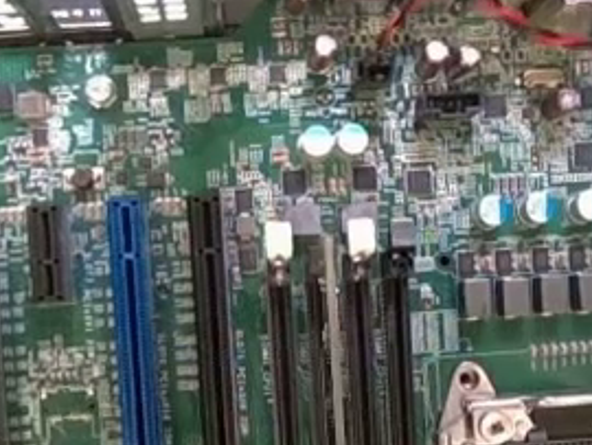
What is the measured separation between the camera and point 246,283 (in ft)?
0.760

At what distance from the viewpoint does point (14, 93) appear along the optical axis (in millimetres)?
233

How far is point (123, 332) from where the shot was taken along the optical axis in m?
0.220

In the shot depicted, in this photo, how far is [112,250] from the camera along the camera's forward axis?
0.221m

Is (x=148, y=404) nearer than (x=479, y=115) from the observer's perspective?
Yes

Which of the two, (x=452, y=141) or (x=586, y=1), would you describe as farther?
(x=452, y=141)

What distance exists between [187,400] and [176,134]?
0.071 metres

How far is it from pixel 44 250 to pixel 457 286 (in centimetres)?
10.9

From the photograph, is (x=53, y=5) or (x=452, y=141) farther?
(x=452, y=141)

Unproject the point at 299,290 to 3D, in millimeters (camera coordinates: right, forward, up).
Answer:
(1, 230, -18)

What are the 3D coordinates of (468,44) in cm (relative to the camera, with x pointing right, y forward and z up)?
(4.6, 24.2, 4.7)

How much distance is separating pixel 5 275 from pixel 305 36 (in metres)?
0.102

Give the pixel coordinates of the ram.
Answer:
(340, 443)

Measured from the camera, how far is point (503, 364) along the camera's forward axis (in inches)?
9.21

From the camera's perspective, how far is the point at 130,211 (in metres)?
0.222

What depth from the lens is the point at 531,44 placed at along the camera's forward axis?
0.244m

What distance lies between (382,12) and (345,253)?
6.5 cm

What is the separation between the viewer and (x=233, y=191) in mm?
234
